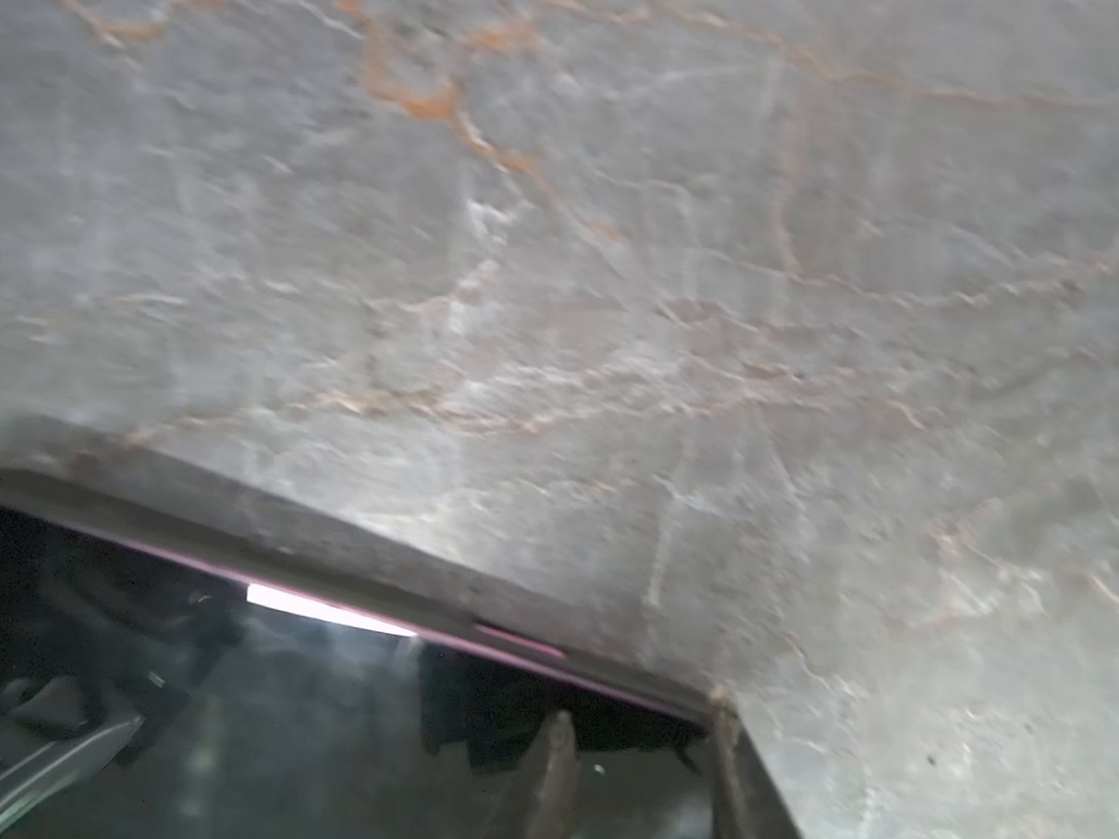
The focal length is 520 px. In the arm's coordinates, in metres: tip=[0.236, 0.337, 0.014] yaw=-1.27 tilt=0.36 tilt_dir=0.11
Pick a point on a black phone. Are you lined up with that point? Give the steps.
Black phone: at (190, 730)
Where the gripper would land: (630, 724)
Offset right in the image ≈ -0.075 m
Offset up in the image ≈ 0.004 m
Image right, in the arm's axes = (cos(yaw), sin(yaw)) = (cos(-1.27), sin(-1.27)) = (0.296, -0.955)
Image up, in the arm's axes = (-sin(yaw), cos(yaw)) = (0.955, 0.296)
Move = offset right × image right + offset up × image up = -0.075 × (0.296, -0.955) + 0.004 × (0.955, 0.296) = (-0.018, 0.073) m
Target = tip + move = (0.236, 0.337) + (-0.018, 0.073) = (0.218, 0.410) m
Distance to move = √((-0.018)² + 0.073²) = 0.075 m
Lined up (within 0.02 m)? 0.075 ≥ 0.02, so no
